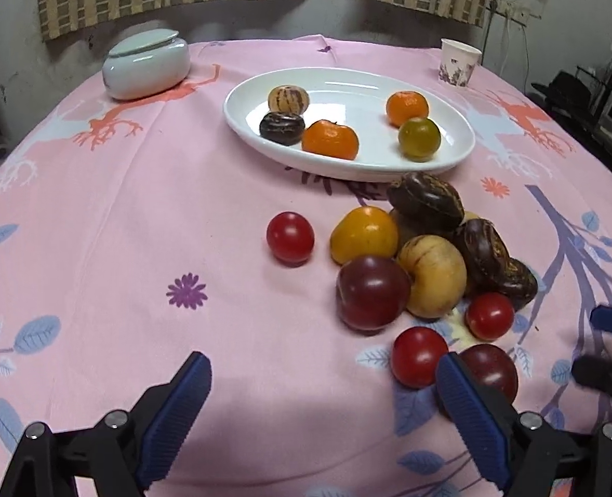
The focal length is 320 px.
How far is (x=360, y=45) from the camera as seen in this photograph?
565mm

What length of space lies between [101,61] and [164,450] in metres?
1.278

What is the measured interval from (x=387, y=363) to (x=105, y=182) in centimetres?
26.9

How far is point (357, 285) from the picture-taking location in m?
0.151

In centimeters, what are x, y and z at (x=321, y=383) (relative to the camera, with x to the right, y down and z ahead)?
(0.7, 6.7, 14.9)

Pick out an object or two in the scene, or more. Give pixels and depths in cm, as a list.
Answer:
- white plate (457,117): 31.1 cm

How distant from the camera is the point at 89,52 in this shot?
2.593 ft

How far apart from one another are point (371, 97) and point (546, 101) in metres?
1.236

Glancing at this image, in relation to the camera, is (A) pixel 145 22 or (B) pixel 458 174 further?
(A) pixel 145 22

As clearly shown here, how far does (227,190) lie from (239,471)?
7.70 inches

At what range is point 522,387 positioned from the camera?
0.145 m

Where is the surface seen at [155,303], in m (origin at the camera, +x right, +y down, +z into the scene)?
(-0.090, 0.032, 0.174)

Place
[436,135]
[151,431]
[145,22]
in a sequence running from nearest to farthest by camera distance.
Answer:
[151,431], [436,135], [145,22]

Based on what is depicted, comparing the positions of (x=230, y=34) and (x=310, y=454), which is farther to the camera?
(x=230, y=34)

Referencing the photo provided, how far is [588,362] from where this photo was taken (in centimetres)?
10.0

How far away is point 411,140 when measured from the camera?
10.17 inches

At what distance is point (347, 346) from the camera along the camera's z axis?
164mm

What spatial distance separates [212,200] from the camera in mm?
235
